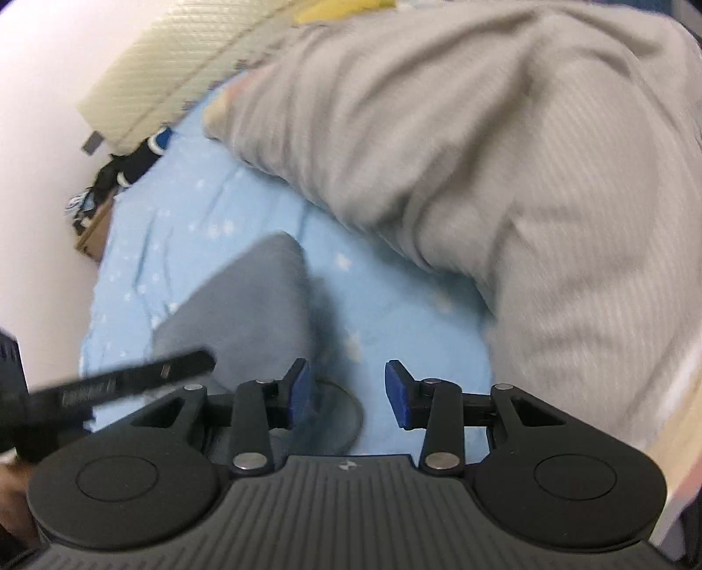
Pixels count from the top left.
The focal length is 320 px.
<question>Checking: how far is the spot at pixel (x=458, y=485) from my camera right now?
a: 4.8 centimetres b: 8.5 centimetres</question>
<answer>a: 4.8 centimetres</answer>
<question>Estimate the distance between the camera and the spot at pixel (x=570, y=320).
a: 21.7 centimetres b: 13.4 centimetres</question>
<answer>b: 13.4 centimetres</answer>
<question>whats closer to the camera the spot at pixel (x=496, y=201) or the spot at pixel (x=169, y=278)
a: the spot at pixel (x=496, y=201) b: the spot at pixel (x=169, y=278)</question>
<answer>a: the spot at pixel (x=496, y=201)</answer>
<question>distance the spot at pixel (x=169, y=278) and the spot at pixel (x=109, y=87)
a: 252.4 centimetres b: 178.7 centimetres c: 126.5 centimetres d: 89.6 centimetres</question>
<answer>c: 126.5 centimetres</answer>
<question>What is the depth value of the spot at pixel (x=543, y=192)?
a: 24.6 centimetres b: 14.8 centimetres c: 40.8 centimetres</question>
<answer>b: 14.8 centimetres</answer>
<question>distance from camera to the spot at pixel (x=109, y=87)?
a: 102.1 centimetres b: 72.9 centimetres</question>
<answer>a: 102.1 centimetres</answer>
